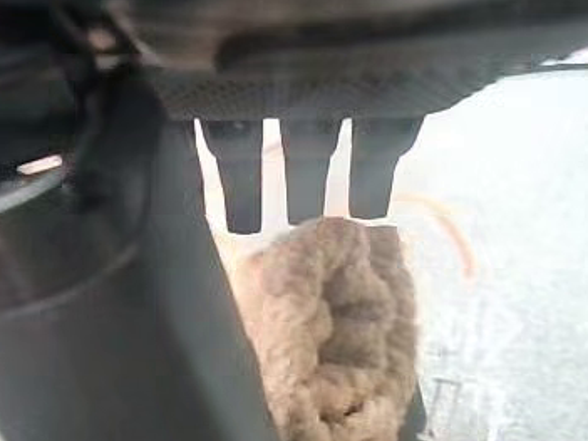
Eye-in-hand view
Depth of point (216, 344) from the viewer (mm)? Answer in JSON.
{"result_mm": 67}

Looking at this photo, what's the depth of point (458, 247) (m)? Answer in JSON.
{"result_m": 0.187}

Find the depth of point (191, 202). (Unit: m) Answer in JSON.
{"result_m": 0.064}

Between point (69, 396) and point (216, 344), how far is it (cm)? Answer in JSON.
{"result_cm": 1.9}

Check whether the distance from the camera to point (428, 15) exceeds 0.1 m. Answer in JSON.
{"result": false}

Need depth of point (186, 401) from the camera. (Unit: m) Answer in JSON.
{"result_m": 0.064}

